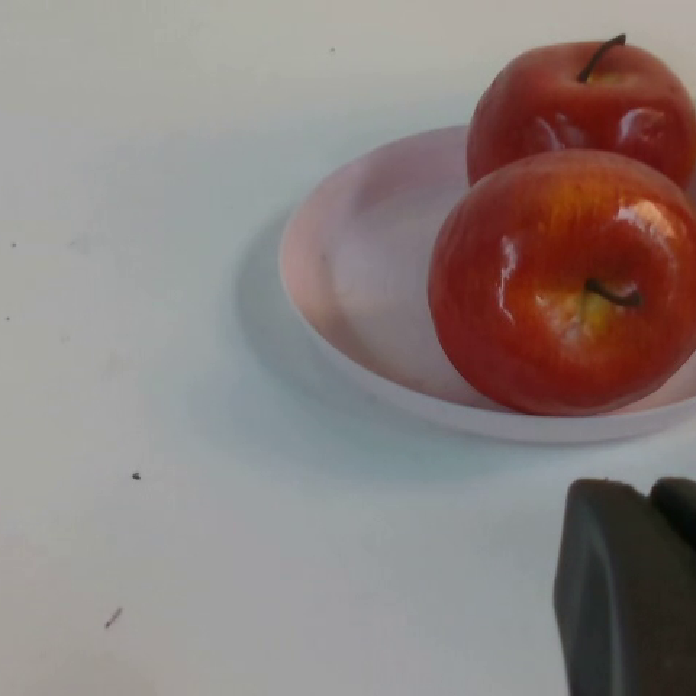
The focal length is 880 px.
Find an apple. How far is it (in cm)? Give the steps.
Position in the image: (572, 267)
Edge pixels: (572, 150), (572, 415)
Size in the image = 415 − 150 = 265 px
Physical size ≈ 7.8 cm
Distance from the camera = focal length × physical size / size in the image = 880 × 7.8 / 265 = 25.9 cm
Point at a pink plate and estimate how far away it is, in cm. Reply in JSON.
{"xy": [358, 238], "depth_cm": 36.8}
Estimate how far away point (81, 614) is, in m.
0.24
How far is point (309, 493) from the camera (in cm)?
27.2
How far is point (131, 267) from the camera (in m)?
0.37
